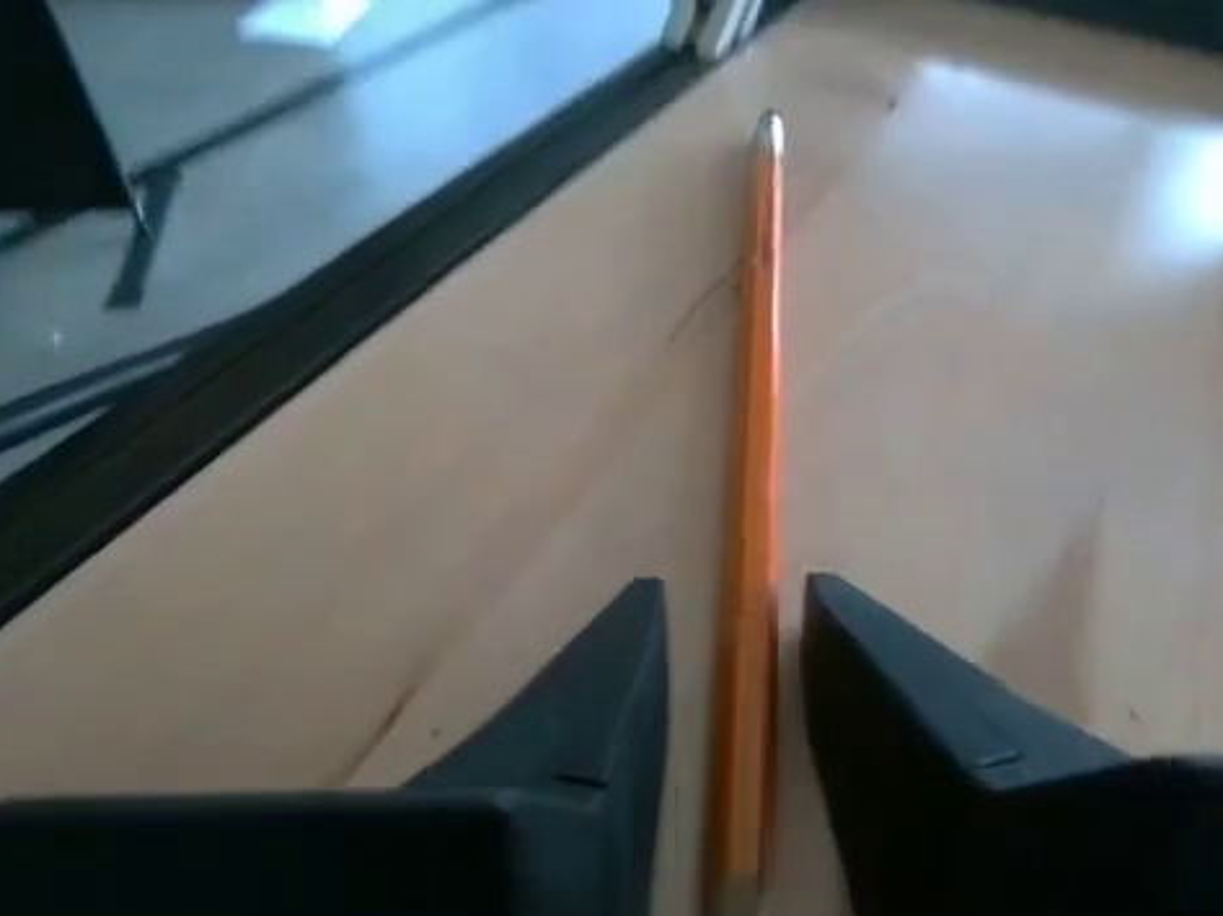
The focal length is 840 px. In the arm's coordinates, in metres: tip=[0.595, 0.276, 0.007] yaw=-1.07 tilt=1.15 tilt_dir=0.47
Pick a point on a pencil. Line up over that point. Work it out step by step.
Pencil: at (748, 441)
Where the gripper would land: (730, 610)
Offset right in the picture ~ 0.000 m
Offset up in the picture ~ 0.009 m
Picture right, in the arm's axes = (cos(yaw), sin(yaw)) = (cos(-1.07), sin(-1.07)) = (0.480, -0.877)
Picture up, in the arm's axes = (-sin(yaw), cos(yaw)) = (0.877, 0.480)
Move = offset right * picture right + offset up * picture up = 0.000 * (0.480, -0.877) + 0.009 * (0.877, 0.480) = (0.008, 0.004) m
Goal = tip + move = (0.595, 0.276) + (0.008, 0.004) = (0.603, 0.280) m
Distance to move = sqrt(0.008**2 + 0.004**2) = 0.009 m
Lined up before moving (within 0.02 m)? 0.009 < 0.02, so yes
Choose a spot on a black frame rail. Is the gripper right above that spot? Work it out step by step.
Black frame rail: at (272, 366)
Where the gripper would land: (730, 610)
Offset right in the picture ~ -0.060 m
Offset up in the picture ~ 0.020 m
Picture right, in the arm's axes = (cos(yaw), sin(yaw)) = (cos(-1.07), sin(-1.07)) = (0.480, -0.877)
Picture up, in the arm's axes = (-sin(yaw), cos(yaw)) = (0.877, 0.480)
Move = offset right * picture right + offset up * picture up = -0.060 * (0.480, -0.877) + 0.020 * (0.877, 0.480) = (-0.011, 0.062) m
Goal = tip + move = (0.595, 0.276) + (-0.011, 0.062) = (0.584, 0.338) m
Distance to move = sqrt((-0.011)**2 + 0.062**2) = 0.063 m
Lined up (within 0.02 m)? 0.063 >= 0.02, so no
